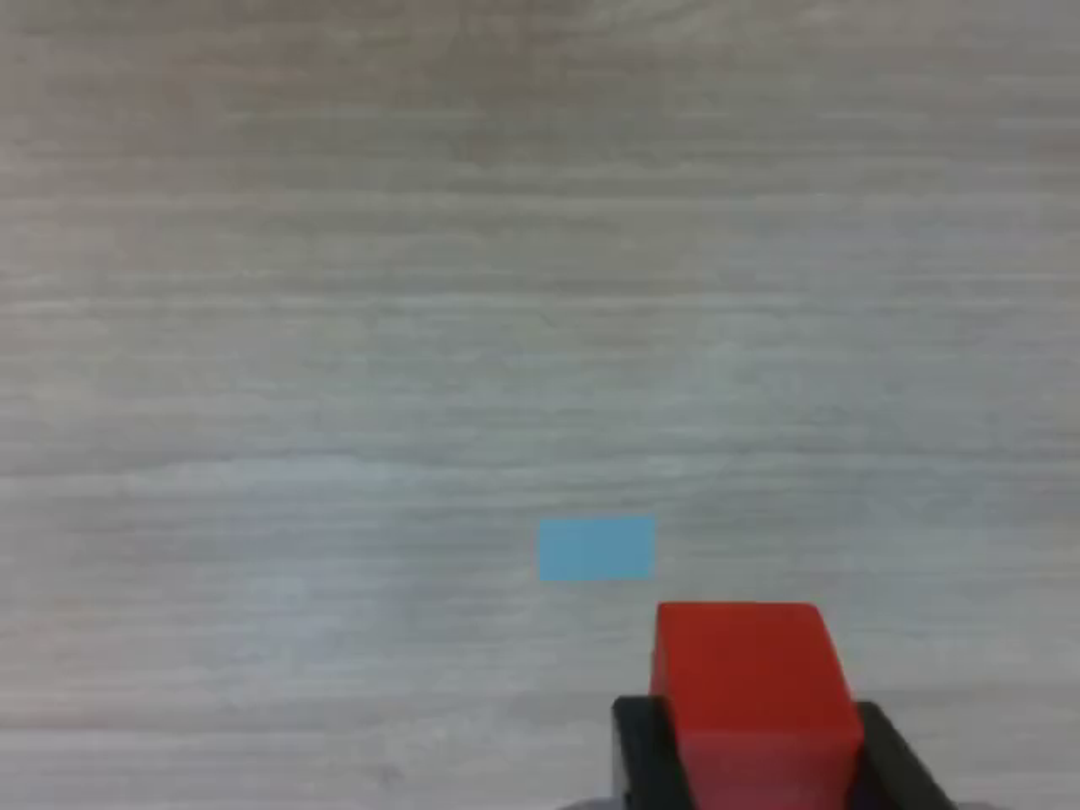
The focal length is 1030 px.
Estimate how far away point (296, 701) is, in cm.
26.5
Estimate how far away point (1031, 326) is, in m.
0.216
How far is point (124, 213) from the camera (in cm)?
19.6
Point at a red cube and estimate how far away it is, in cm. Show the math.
Position in the image: (748, 674)
Endpoints: (669, 706), (854, 706)
Apparent span = 854 - 669 = 185 px
Actual span ~ 2.5 cm
Distance = focal length * actual span / apparent span = 1030 * 2.5 / 185 = 13.9 cm
